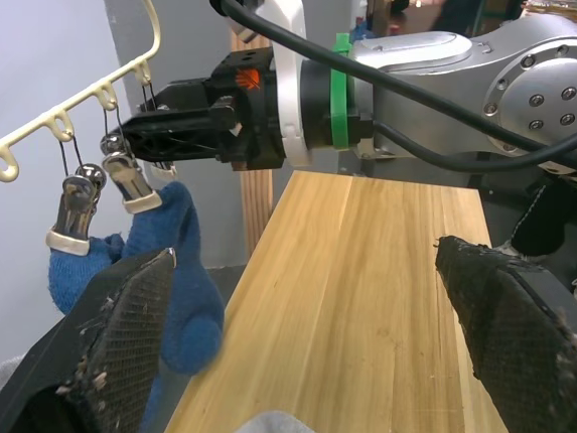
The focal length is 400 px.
[INFO] depth of pixel x=414, y=320: 39.5 cm.
[INFO] distance from camera to pixel x=266, y=68: 19.1 cm.
[INFO] farther one between pixel x=246, y=185 and pixel x=337, y=302: Pixel x=246, y=185.
[INFO] depth of pixel x=536, y=93: 17.7 cm.
[INFO] pixel x=294, y=295 depth from viewpoint: 42.5 cm.
[INFO] pixel x=296, y=288 observed depth: 43.4 cm.
